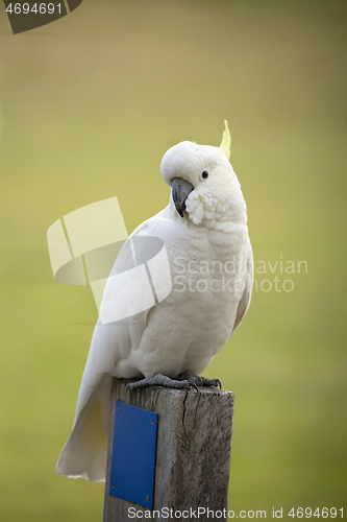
Depth of the cockatoo seen at x=188, y=303 from the viewer? In centimeters, please.
Answer:
81 centimeters
Range to the blue metal plate on post? In centimeters, please.
Answer:
80 centimeters
From the camera's point of view, how much farther is the spot at pixel x=101, y=274 than the spot at pixel x=211, y=397? In centimeters, please.
Answer:
16 centimeters
How far into the scene is the spot at pixel x=172, y=404, counting from the camera? In centimeters, please.
Answer:
77 centimeters
